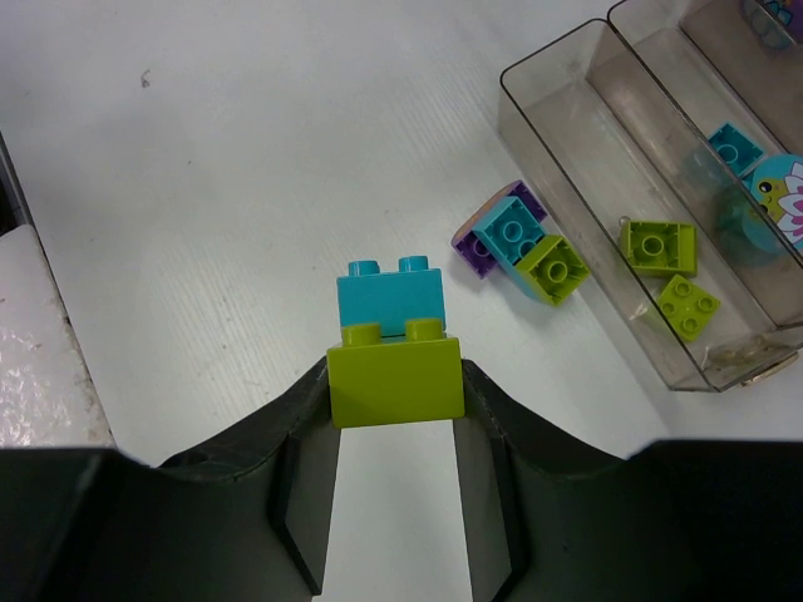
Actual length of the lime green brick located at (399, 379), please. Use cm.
3.2 cm
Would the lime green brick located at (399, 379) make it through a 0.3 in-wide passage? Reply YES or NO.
NO
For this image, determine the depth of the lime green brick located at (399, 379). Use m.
0.116 m
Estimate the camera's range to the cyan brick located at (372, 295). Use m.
0.147 m
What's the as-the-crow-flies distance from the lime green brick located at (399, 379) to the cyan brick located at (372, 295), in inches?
1.5 in
